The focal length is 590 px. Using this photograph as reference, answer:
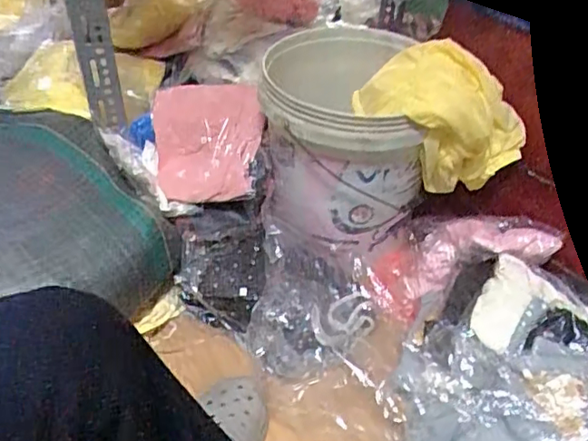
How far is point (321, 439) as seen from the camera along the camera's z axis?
798 mm

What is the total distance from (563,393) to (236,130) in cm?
64.6

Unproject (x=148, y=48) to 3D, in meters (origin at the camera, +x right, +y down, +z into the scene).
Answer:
(-0.312, -0.368, 1.261)

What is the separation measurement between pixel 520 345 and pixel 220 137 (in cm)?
59.2

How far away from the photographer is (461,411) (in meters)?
0.76

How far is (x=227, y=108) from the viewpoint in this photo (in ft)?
3.44

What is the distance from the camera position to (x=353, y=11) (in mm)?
2108

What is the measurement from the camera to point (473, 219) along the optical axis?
0.97m

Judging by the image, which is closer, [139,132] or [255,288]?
[255,288]

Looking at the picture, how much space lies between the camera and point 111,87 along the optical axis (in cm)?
104.3

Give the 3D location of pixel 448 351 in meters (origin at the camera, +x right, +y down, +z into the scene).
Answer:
(0.203, 0.172, 0.773)

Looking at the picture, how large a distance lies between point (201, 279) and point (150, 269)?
8.3cm

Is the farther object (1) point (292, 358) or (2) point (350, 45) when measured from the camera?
(2) point (350, 45)

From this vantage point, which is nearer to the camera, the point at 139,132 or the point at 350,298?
the point at 350,298

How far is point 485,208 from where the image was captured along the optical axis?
996 mm

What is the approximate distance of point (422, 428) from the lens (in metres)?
0.76

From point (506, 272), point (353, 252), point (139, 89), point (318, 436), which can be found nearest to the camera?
point (318, 436)

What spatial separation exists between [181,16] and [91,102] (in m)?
0.29

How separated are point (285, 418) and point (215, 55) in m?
0.73

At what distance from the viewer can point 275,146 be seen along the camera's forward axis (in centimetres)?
90.0

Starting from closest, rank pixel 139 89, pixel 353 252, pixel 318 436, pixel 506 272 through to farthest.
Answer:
pixel 318 436, pixel 506 272, pixel 353 252, pixel 139 89

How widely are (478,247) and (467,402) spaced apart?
0.848ft

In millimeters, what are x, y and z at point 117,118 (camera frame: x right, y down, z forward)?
(-334, -193, 1115)
